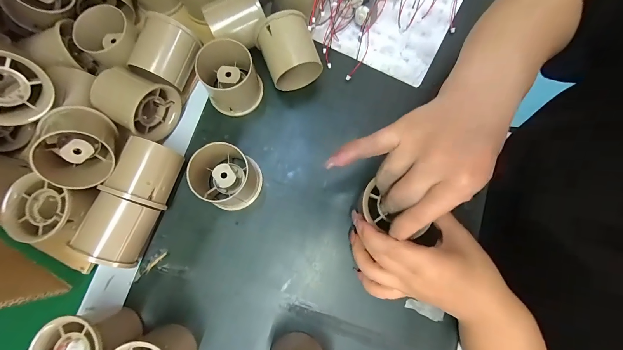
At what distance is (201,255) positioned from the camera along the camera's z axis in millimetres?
265

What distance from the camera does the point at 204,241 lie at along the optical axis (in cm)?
26.7

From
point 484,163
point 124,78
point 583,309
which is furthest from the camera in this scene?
point 583,309

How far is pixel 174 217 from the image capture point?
0.891 feet

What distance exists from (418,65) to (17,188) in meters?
0.378

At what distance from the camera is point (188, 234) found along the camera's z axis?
0.881 ft

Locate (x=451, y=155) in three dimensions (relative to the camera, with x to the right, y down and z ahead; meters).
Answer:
(0.081, -0.011, 0.162)

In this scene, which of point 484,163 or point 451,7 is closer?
point 484,163

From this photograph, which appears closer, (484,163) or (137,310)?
(484,163)

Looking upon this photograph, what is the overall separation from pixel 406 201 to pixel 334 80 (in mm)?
175

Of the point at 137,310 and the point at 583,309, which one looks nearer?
the point at 137,310

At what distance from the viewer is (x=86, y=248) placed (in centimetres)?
21.7

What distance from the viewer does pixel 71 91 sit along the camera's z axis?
24.7 centimetres

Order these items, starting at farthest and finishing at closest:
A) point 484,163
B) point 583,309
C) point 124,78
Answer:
point 583,309 > point 124,78 > point 484,163

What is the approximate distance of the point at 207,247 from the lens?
266 millimetres

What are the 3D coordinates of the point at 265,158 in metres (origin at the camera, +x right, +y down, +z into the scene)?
(-0.047, -0.018, 0.288)

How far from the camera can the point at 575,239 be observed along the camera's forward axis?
0.299m

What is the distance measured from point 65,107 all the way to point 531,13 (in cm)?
38.5

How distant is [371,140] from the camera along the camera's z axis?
0.573 ft

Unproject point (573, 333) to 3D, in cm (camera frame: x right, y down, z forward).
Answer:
(25.7, 15.5, 27.8)

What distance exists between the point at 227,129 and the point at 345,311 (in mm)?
211

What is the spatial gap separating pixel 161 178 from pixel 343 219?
0.169 meters

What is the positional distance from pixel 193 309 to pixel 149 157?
14.2 centimetres
